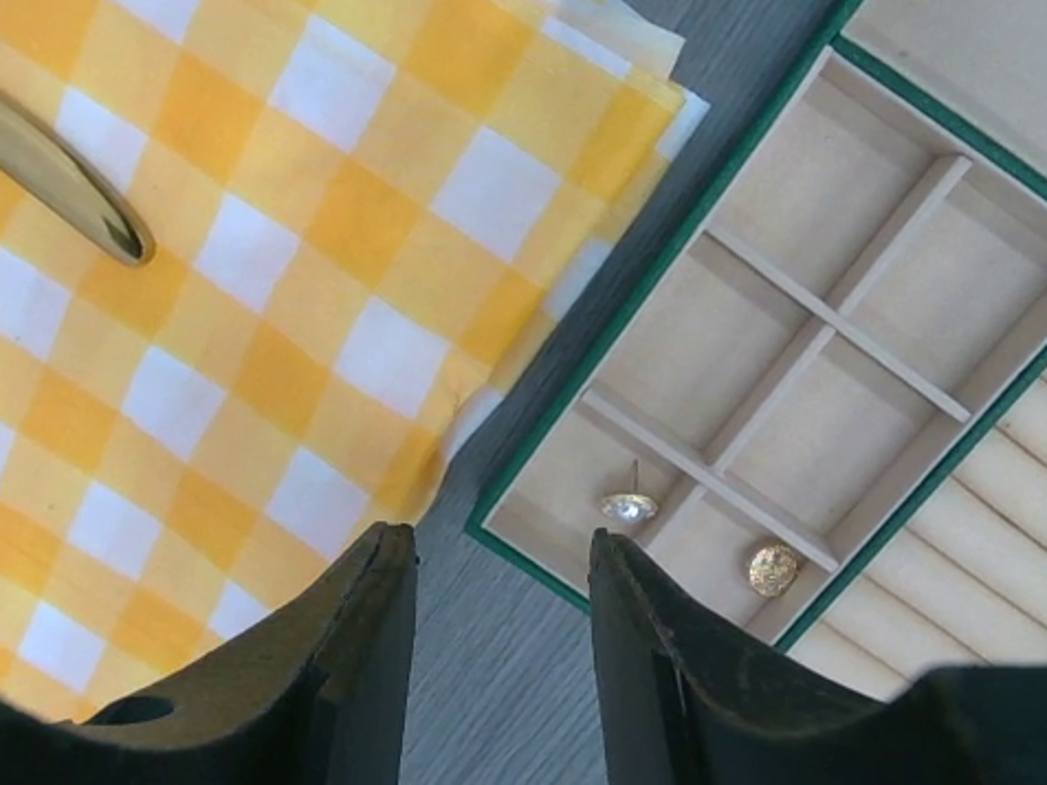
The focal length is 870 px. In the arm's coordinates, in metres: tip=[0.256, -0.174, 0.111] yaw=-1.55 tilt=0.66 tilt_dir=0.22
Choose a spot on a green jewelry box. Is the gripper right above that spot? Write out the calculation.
Green jewelry box: at (960, 174)
Where the gripper would land: (547, 443)
Offset right in the image ≈ 0.093 m
Offset up in the image ≈ 0.065 m
Image right, in the arm's axes = (cos(yaw), sin(yaw)) = (cos(-1.55), sin(-1.55)) = (0.021, -1.000)
Image up, in the arm's axes = (-sin(yaw), cos(yaw)) = (1.000, 0.021)
Move = offset right * image right + offset up * image up = 0.093 * (0.021, -1.000) + 0.065 * (1.000, 0.021) = (0.067, -0.092) m
Goal = tip + move = (0.256, -0.174) + (0.067, -0.092) = (0.323, -0.266) m
Distance to move = sqrt(0.067^2 + (-0.092)^2) = 0.114 m
Lined up (within 0.02 m)? 0.114 >= 0.02, so no
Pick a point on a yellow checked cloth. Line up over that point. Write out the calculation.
Yellow checked cloth: at (372, 146)
Where the gripper would land: (547, 443)
Offset right in the image ≈ -0.047 m
Offset up in the image ≈ 0.074 m
Image right, in the arm's axes = (cos(yaw), sin(yaw)) = (cos(-1.55), sin(-1.55)) = (0.021, -1.000)
Image up, in the arm's axes = (-sin(yaw), cos(yaw)) = (1.000, 0.021)
Move = offset right * image right + offset up * image up = -0.047 * (0.021, -1.000) + 0.074 * (1.000, 0.021) = (0.073, 0.049) m
Goal = tip + move = (0.256, -0.174) + (0.073, 0.049) = (0.329, -0.125) m
Distance to move = sqrt(0.073^2 + 0.049^2) = 0.088 m
Lined up already (within 0.02 m)? 0.088 >= 0.02, so no
